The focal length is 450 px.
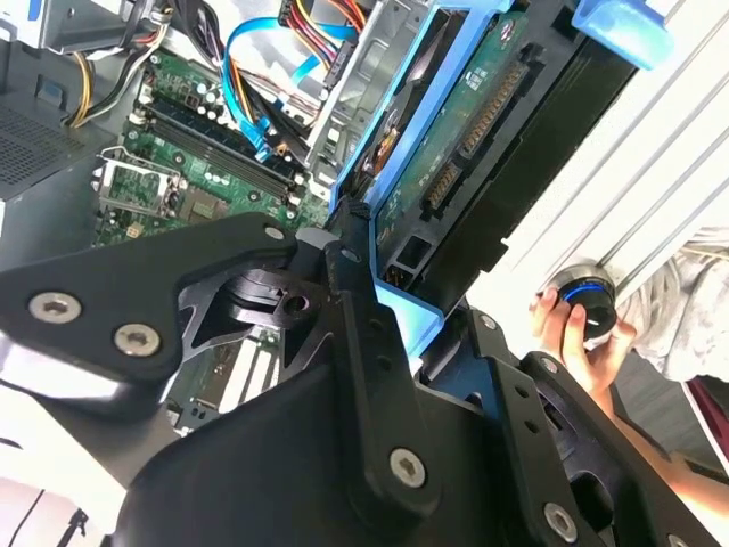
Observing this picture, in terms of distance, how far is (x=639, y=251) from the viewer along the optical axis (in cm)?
47.2

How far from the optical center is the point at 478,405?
95 mm

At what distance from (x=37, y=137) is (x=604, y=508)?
0.435m

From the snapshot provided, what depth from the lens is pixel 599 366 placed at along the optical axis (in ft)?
1.623

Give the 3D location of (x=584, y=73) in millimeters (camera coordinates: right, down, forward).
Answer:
(48, -43, 97)

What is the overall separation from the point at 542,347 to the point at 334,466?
1.468 feet

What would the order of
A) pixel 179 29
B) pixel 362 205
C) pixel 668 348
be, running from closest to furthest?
pixel 362 205
pixel 179 29
pixel 668 348

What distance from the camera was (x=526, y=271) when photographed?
0.490m

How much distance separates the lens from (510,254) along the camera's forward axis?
479 millimetres

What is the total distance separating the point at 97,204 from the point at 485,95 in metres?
0.442

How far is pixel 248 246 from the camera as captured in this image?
9.8 centimetres

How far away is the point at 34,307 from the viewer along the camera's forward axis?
6.2 centimetres

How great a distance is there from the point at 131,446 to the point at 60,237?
16.33 inches

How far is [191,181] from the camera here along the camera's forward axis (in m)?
0.427

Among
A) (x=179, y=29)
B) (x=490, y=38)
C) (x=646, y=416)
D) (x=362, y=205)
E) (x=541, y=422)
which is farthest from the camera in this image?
(x=646, y=416)

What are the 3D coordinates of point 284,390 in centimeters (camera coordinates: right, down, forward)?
(-1.3, 2.0, 7.5)

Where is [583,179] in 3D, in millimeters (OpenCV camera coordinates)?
(214, -89, 434)

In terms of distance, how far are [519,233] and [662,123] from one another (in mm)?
157

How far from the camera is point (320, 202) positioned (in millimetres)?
432

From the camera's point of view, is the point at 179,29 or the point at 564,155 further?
the point at 179,29

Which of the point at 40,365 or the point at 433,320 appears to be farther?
the point at 433,320

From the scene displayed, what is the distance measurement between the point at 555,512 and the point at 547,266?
17.84 inches

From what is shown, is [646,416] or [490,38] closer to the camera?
[490,38]
